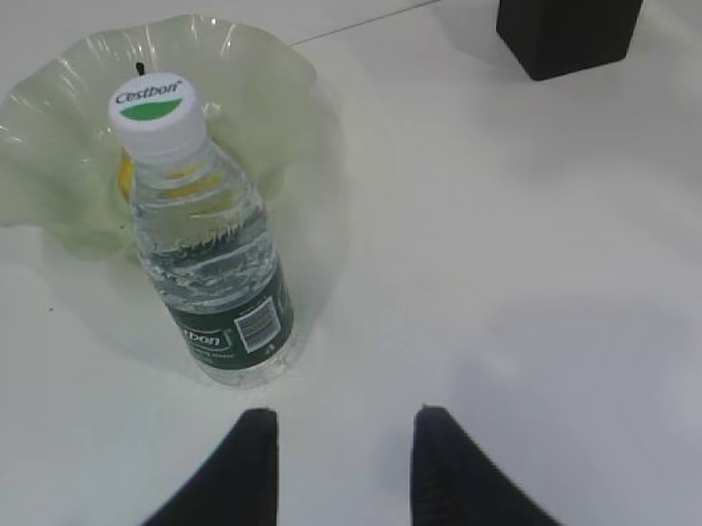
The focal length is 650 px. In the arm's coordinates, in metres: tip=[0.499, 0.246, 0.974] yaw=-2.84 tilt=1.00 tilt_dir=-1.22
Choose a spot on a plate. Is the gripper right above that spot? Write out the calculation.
Plate: at (40, 146)
Spot straight below the gripper: below the picture
Offset right in the picture ≈ -0.211 m
Offset up in the picture ≈ 0.287 m
Picture right, in the arm's axes = (cos(yaw), sin(yaw)) = (cos(-2.84), sin(-2.84)) = (-0.955, -0.297)
Picture up, in the arm's axes = (-sin(yaw), cos(yaw)) = (0.297, -0.955)
Move = offset right · picture right + offset up · picture up = -0.211 · (-0.955, -0.297) + 0.287 · (0.297, -0.955) = (0.287, -0.211) m
Goal = tip + move = (0.499, 0.246) + (0.287, -0.211) = (0.786, 0.035) m
Distance to move = √(0.287² + (-0.211)²) = 0.356 m
Lined up (within 0.02 m)? 0.356 ≥ 0.02, so no
